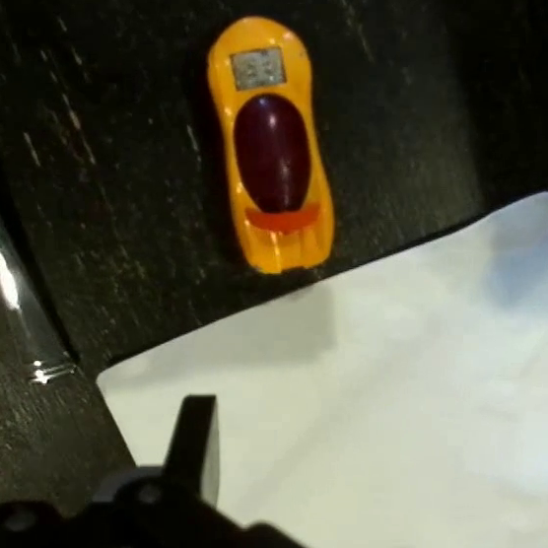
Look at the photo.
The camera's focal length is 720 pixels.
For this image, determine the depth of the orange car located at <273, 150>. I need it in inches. 8.2 in
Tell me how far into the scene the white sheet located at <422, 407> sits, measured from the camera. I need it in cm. 25.4 cm
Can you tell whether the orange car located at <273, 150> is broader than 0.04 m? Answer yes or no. no
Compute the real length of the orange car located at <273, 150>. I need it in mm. 73 mm
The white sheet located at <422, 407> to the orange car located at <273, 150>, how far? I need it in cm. 10.5 cm
